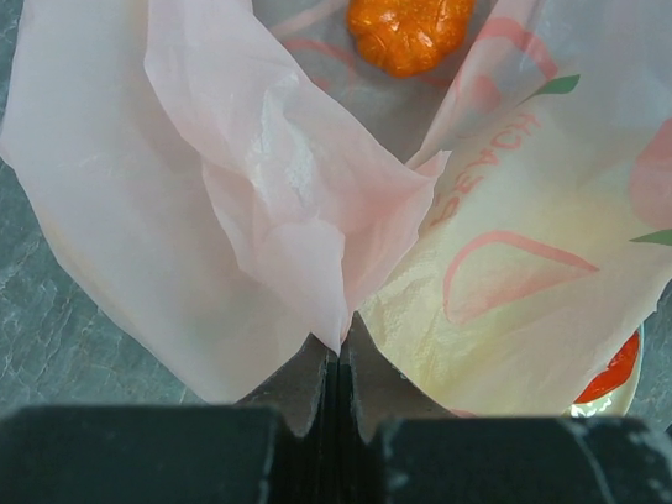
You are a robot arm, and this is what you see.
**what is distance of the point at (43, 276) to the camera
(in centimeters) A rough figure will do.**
roughly 33 centimeters

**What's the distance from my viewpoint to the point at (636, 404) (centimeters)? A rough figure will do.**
roughly 36 centimeters

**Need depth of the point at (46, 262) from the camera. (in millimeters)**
roughly 327 millimeters

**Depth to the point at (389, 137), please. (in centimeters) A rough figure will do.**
roughly 35 centimeters

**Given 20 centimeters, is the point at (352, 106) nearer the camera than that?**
no

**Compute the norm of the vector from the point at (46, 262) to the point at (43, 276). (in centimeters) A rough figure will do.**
roughly 1 centimeter

